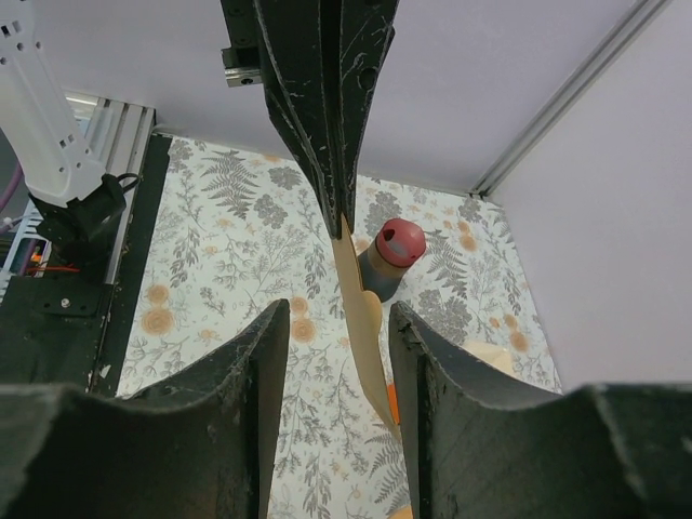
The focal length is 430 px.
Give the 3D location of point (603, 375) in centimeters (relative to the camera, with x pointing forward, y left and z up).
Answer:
(68.2, -42.2, -18.6)

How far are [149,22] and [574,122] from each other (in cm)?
74.9

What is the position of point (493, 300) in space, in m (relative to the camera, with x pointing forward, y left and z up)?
(0.802, -0.283, -0.074)

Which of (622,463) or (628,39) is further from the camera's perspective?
(628,39)

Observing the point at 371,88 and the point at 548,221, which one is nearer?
the point at 371,88

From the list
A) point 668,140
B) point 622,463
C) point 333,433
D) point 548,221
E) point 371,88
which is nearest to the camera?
point 622,463

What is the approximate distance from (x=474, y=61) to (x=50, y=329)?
76.1 centimetres

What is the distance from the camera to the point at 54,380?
489mm

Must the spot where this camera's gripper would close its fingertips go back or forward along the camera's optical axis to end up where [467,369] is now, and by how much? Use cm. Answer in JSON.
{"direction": "back", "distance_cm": 6.3}

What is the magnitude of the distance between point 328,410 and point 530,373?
0.38 meters

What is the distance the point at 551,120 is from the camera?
2.717 feet

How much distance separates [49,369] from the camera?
0.49 meters

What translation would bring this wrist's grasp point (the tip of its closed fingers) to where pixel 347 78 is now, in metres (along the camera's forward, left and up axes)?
(0.017, -0.003, 0.090)

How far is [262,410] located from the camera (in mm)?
94

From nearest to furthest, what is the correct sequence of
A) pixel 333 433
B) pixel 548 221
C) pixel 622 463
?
pixel 622 463
pixel 333 433
pixel 548 221

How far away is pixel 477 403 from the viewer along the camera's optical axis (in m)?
0.06

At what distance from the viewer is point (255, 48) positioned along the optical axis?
20.0 cm

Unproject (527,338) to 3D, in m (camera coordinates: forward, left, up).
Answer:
(0.779, -0.338, -0.144)

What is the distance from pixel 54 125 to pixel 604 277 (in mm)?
787

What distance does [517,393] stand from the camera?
72 millimetres

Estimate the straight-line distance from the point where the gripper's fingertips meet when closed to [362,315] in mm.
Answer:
43

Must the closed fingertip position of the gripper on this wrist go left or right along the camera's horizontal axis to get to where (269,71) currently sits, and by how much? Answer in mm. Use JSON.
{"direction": "left", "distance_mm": 31}

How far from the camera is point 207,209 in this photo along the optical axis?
69.0 centimetres

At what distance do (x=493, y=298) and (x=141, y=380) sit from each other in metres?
0.61

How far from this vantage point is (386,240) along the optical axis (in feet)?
2.12

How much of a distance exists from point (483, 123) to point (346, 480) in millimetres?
700

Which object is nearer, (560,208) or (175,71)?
(175,71)
